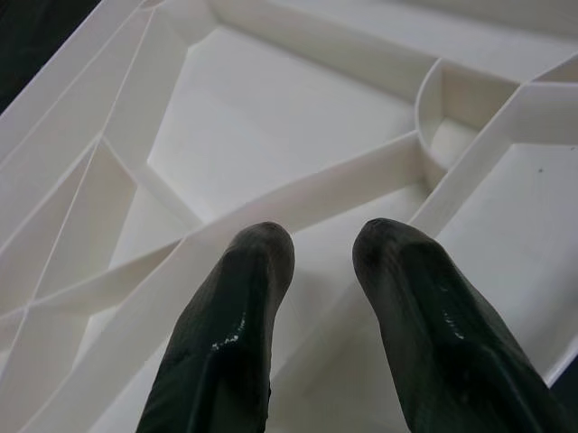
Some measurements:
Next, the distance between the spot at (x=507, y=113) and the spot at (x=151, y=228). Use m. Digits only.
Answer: 0.156
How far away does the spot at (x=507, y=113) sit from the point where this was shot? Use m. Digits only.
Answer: 0.120
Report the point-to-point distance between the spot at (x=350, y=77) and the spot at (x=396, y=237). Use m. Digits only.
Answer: 0.109
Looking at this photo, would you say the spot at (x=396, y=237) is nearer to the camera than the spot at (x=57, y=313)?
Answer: Yes
